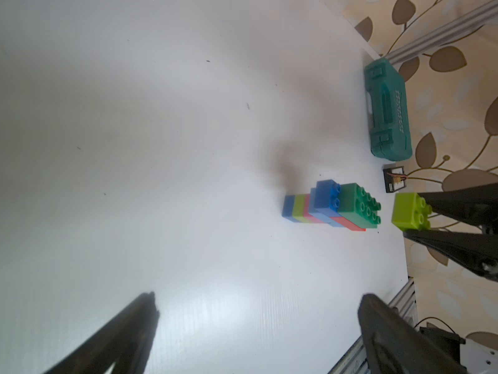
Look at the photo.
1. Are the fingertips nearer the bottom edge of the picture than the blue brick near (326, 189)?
Yes.
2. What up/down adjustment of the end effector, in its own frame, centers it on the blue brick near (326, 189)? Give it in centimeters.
Go 2.4 centimeters down.
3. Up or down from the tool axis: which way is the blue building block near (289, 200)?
Move down.
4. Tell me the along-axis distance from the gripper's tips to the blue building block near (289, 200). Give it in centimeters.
Looks like 20.4 centimeters.
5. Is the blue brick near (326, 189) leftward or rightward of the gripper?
right
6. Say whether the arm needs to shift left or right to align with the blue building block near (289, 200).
The blue building block near (289, 200)? right.
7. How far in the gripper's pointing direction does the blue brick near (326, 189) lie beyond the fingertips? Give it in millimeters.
About 151 millimeters.
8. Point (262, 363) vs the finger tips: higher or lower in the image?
In the image, point (262, 363) appears lower than the finger tips.
